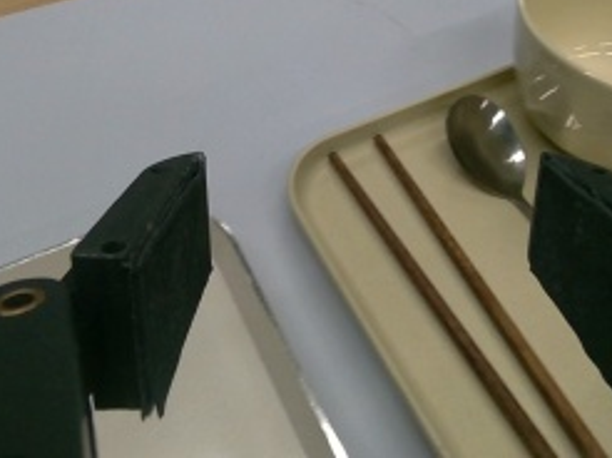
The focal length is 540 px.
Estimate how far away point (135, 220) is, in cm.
7.6
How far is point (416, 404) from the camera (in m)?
0.18
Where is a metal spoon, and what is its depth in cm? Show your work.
Position in the image: (483, 140)
Edges: (462, 97), (515, 204)
Size in pixels = √((515 - 462)² + (204 - 97)²) = 119 px
Real size ≈ 5.4 cm
Distance from the camera = focal length × real size / size in pixels = 540 × 5.4 / 119 = 24.5 cm
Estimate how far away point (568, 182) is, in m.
0.09
